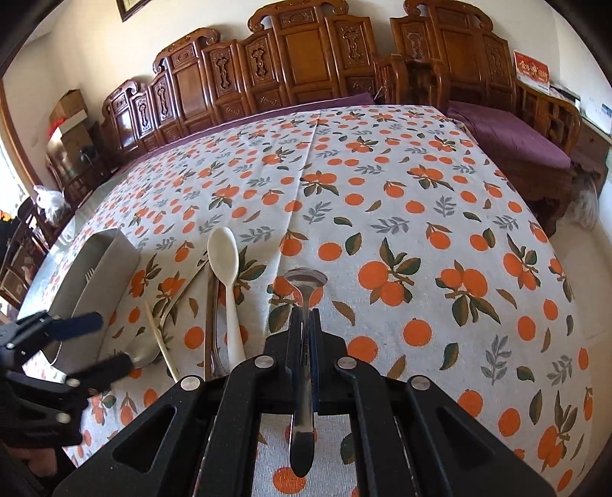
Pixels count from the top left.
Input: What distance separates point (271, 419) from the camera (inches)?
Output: 5.0 in
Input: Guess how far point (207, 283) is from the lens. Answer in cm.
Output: 21.5 cm
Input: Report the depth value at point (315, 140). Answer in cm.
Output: 37.7 cm
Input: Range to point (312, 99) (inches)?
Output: 39.0 in
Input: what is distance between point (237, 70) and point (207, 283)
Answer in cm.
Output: 128.2 cm
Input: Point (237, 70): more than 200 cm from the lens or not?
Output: Nope
